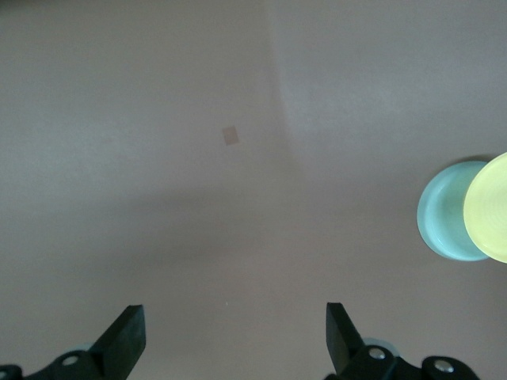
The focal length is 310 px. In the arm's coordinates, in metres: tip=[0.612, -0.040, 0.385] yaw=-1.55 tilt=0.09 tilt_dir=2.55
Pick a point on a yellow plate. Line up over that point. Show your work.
Yellow plate: at (485, 207)
Spot straight below the gripper: (262, 192)
Error right in the image ≈ 0.317 m
Error up in the image ≈ -0.006 m
Image right, in the arm's axes = (cos(yaw), sin(yaw)) = (cos(-1.55), sin(-1.55)) = (0.021, -1.000)
Image up, in the arm's axes = (-sin(yaw), cos(yaw)) = (1.000, 0.021)
Move = error right × image right + error up × image up = 0.317 × (0.021, -1.000) + (-0.006) × (1.000, 0.021) = (0.001, -0.317) m
Goal = tip + move = (0.612, -0.040) + (0.001, -0.317) = (0.613, -0.357) m
Length of the move = √(0.001² + (-0.317)²) = 0.317 m
Lined up before moving (within 0.02 m)? 0.317 ≥ 0.02, so no
